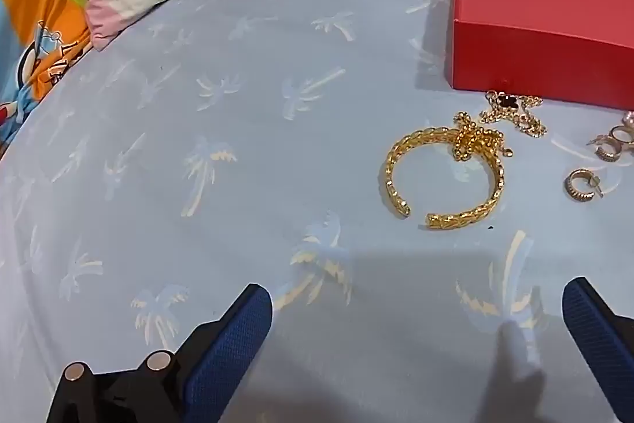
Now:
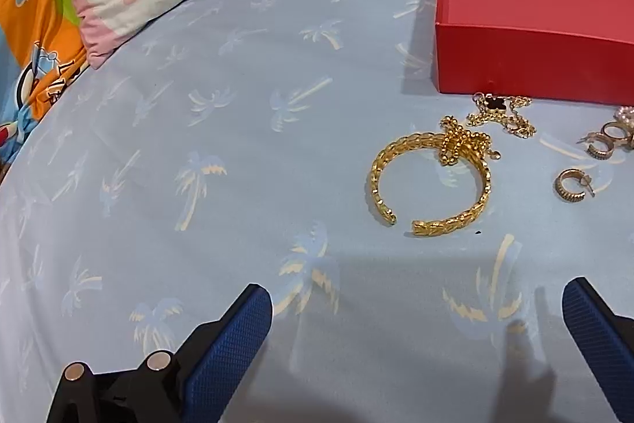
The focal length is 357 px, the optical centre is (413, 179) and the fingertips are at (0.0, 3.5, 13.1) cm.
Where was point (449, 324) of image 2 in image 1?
[461, 317]
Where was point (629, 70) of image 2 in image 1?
out of view
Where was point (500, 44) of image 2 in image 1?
[517, 43]
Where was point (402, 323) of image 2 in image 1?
[415, 315]
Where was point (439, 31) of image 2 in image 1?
[455, 28]
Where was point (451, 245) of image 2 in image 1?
[464, 239]
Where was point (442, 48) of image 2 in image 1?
[457, 44]
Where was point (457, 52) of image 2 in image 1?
[471, 50]
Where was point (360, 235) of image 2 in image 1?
[374, 226]
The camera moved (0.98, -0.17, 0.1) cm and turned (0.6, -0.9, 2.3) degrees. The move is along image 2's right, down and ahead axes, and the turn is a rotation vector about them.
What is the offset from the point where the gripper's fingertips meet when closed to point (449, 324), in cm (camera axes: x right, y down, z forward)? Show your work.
Same point in image 1: (461, 317)
Lens distortion: small
Corrected for the turn = (461, 317) rotated by (-0.6, 0.9, -2.3) degrees = (473, 319)
Shift in x = 473 − 449 = 24 px
Pixels from centre = 473 − 413 = 60 px
Depth = (focal length × move right − pixels from centre × move ahead) / shift = (357 × 0.98 − 60 × 0.1) / 24 = (349.86 − 6) / 24 = 343.86 / 24 = 14.3 cm
Right of the camera ≈ 1.5 cm
Down from the camera ≈ 6.2 cm
Offset = (right, down, depth) − fingertips = (1.5, 6.2, 14.3) − (0.0, 3.5, 13.1) = (1.5, 2.7, 1.2) cm
If I closed now, would that point be between the fingertips? no
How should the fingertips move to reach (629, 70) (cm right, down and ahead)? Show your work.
Same point in image 1: out of view, so can't triangulate
Depth by eye ≈ 17.9 cm
Right of the camera ≈ 12.9 cm
Down from the camera ≈ -6.5 cm
Offset = (right, down, depth) − fingertips = (12.9, -6.5, 17.9) − (0.0, 3.5, 13.1) = (12.9, -10.0, 4.8) cm
If I closed now, would that point be between the fingertips? no
